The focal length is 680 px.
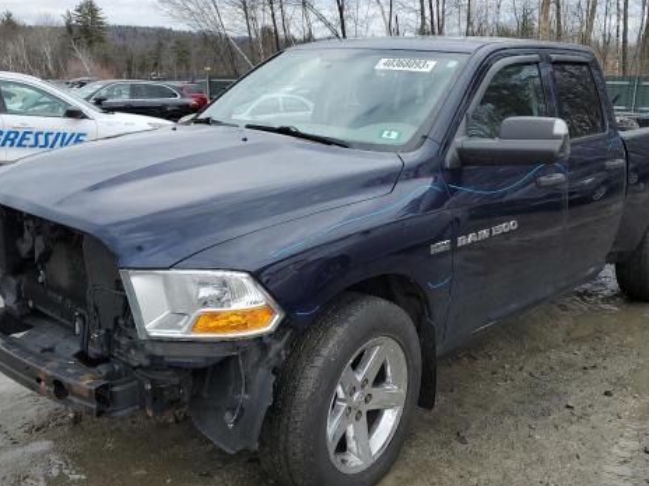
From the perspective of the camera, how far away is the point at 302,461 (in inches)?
102

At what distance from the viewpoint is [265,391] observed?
2.43m

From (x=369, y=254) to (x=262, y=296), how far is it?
0.54 m

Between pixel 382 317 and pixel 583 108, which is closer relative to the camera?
pixel 382 317

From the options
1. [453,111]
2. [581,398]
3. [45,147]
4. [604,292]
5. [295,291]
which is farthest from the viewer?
[45,147]

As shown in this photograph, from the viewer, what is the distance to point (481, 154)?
3031 mm

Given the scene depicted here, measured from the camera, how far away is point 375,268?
2738mm

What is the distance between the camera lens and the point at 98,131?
973cm

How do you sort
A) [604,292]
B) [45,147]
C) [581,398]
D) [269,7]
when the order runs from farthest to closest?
[269,7] > [45,147] > [604,292] > [581,398]

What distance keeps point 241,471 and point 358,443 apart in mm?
608

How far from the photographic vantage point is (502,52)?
11.9 feet

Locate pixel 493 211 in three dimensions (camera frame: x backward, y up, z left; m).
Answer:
(-3.30, 0.15, -0.82)

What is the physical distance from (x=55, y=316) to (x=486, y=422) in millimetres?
2186

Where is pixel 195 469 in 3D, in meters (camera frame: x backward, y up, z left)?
(-3.14, -1.03, 0.59)

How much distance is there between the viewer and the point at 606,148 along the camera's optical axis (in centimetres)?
426

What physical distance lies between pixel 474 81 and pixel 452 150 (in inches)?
18.6

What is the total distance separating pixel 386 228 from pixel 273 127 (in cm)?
109

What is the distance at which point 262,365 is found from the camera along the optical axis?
8.00 feet

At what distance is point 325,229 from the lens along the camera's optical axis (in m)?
2.57

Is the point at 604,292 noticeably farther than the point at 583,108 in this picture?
Yes

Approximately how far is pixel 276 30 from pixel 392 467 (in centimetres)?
3090

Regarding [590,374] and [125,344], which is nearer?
[125,344]

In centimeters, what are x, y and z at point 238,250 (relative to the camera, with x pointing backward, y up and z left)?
(-236, -3, 29)
